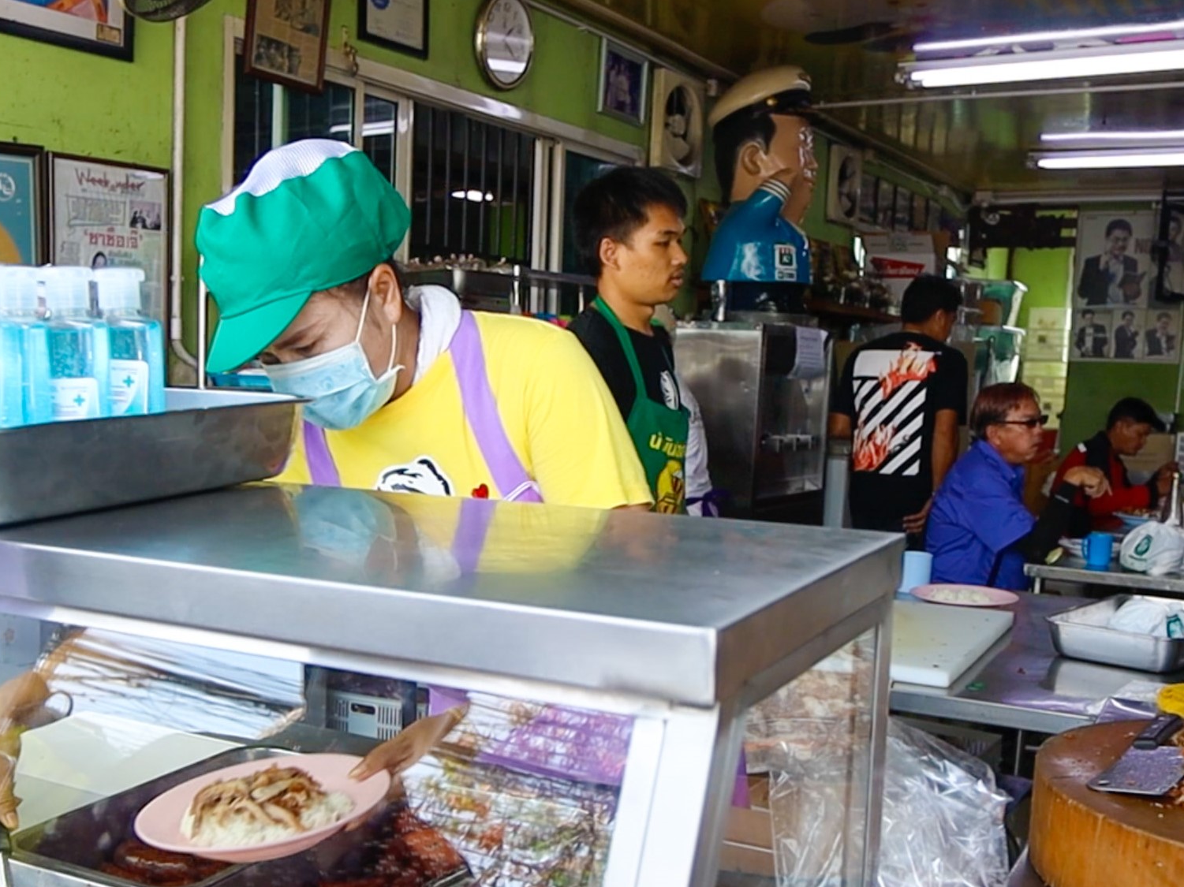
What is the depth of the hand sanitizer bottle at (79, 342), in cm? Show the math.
Opposite edges: (69, 266), (80, 419)
True size ≈ 13.3 cm
Size in pixels = √((80 − 69)² + (419 − 266)²) = 153 px
Focal length ≈ 1310 px
Depth = focal length × true size ÷ size in pixels = 1310 × 13.3 ÷ 153 = 113.9 cm
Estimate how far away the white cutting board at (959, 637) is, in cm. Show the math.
Opposite edges: (892, 624), (1012, 624)
True size ≈ 25.7 cm
Size in pixels = 1012 − 892 = 120 px
Depth = focal length × true size ÷ size in pixels = 1310 × 25.7 ÷ 120 = 280.6 cm
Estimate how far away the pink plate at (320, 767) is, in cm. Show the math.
Opposite edges: (134, 834), (391, 783)
True size ≈ 31.0 cm
Size in pixels = √((391 − 134)² + (834 − 783)²) = 262 px
Depth = focal length × true size ÷ size in pixels = 1310 × 31.0 ÷ 262 = 155.0 cm
